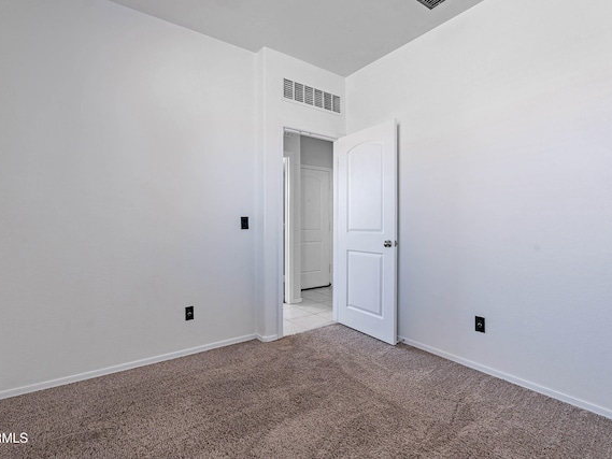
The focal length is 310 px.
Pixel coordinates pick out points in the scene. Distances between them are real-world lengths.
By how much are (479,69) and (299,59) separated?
1620mm

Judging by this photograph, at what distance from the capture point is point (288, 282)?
447 centimetres

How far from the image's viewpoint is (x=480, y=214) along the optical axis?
7.84 ft

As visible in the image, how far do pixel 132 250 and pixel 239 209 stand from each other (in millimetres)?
958

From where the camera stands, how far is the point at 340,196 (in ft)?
11.3

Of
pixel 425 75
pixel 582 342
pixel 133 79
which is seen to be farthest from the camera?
pixel 425 75

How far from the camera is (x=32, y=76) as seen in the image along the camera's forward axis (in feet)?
6.43

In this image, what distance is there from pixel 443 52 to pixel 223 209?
2290 millimetres

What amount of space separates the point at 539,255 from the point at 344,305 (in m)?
1.86

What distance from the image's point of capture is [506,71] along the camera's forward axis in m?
2.25

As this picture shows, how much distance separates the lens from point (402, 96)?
116 inches

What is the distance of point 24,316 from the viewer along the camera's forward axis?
1.94 meters

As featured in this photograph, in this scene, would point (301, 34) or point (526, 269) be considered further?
point (301, 34)

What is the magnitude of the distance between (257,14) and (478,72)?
1.75m

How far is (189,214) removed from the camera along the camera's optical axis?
2594 mm

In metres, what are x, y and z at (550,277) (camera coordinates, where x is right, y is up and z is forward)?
(1.56, -0.31, 2.05)

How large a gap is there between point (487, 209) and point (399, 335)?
4.57 ft

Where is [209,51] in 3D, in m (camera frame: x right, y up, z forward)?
(-0.86, 1.57, 2.70)

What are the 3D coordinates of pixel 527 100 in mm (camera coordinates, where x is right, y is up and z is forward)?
(1486, 869, 2146)

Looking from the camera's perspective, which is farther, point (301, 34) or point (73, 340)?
point (301, 34)

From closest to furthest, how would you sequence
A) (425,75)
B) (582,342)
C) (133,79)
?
(582,342), (133,79), (425,75)

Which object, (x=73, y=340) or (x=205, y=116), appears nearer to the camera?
(x=73, y=340)

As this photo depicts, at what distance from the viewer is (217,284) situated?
109 inches
